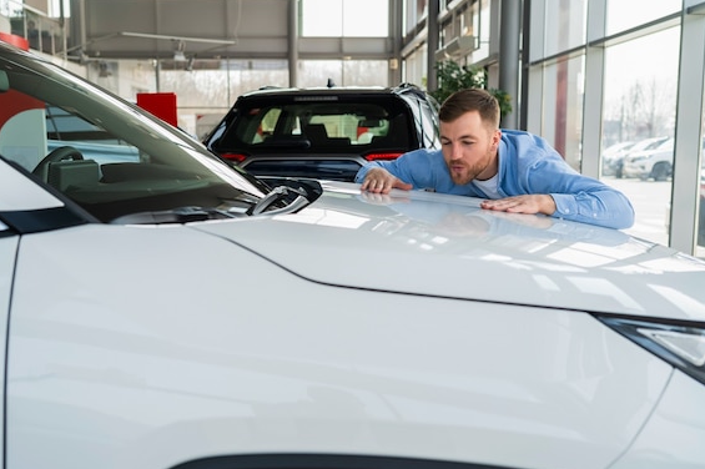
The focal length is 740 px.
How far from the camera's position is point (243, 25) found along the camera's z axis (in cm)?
2133

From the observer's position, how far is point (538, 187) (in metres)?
2.46

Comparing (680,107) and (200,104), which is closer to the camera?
(680,107)

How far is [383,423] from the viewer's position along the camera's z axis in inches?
39.4

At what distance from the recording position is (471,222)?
156cm

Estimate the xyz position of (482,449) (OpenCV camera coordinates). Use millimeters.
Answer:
(178, 295, 1007)

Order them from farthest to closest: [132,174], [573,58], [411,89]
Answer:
[573,58] → [411,89] → [132,174]

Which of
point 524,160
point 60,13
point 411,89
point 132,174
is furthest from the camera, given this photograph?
point 60,13

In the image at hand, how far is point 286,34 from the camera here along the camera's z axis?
70.5ft

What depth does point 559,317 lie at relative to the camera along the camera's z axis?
1.06 meters

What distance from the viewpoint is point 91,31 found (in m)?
21.1

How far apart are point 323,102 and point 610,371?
3.94 metres

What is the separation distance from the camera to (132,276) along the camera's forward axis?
1043mm

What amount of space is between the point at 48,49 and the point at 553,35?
9.83 metres

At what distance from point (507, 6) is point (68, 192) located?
36.9 ft

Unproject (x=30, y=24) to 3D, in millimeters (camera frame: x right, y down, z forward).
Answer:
(-5307, -3465, 12089)

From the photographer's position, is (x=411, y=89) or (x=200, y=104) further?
(x=200, y=104)

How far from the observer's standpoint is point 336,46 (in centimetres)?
2169

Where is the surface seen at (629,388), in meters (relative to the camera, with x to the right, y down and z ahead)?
(0.38, 0.21, 1.01)

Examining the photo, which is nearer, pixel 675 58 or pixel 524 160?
pixel 524 160

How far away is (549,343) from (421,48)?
19867 millimetres

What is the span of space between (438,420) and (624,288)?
0.39 metres

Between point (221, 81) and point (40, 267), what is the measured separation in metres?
21.6
